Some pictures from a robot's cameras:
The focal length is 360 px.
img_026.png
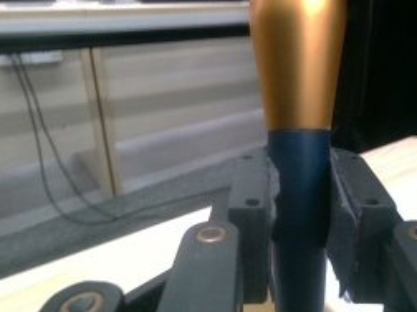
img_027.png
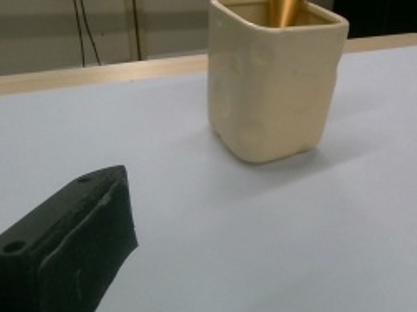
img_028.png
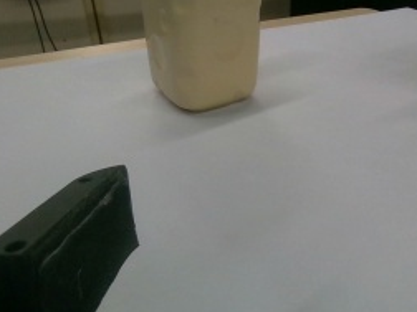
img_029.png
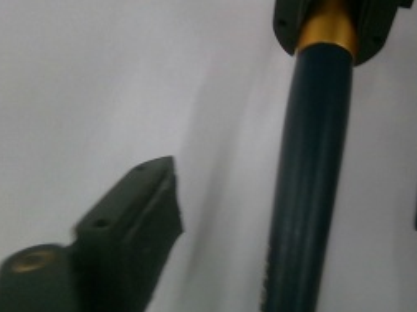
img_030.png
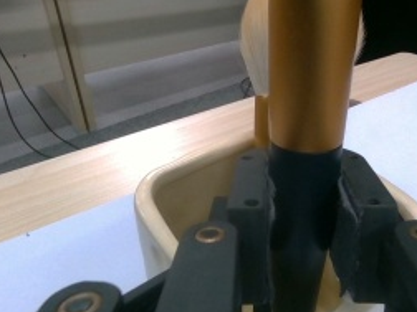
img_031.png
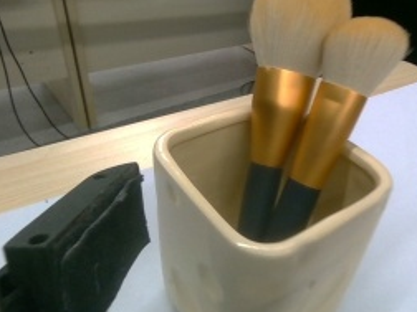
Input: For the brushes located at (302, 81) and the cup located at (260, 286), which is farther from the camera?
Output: It's the brushes.
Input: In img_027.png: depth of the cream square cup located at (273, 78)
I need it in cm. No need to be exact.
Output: Looks like 23 cm.
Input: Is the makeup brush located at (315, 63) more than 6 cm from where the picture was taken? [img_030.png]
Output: yes
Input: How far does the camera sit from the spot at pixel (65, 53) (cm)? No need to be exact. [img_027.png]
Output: Roughly 139 cm.
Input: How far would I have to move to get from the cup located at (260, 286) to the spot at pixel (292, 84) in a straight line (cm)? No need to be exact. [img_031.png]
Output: Just about 9 cm.
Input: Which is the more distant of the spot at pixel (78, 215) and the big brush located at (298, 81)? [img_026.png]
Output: Looks like the spot at pixel (78, 215).
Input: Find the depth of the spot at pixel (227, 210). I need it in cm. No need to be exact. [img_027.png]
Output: Around 24 cm.
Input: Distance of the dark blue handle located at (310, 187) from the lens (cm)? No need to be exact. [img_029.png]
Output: Estimated at 8 cm.
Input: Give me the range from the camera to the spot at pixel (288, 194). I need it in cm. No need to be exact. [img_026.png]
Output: Looks like 8 cm.
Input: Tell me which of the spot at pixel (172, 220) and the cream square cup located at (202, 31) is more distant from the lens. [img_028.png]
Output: I'd go with the cream square cup located at (202, 31).
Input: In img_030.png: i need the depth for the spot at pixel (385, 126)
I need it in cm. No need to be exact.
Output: Close to 35 cm.
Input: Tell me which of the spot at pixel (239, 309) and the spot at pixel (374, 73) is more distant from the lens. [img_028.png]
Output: My answer is the spot at pixel (374, 73).
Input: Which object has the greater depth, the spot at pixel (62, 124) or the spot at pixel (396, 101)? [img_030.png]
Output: The spot at pixel (62, 124) is the more distant one.
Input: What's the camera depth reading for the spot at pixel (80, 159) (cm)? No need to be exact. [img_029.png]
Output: Looks like 15 cm.
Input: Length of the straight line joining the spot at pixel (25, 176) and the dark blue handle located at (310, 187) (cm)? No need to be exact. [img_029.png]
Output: Approximately 11 cm.
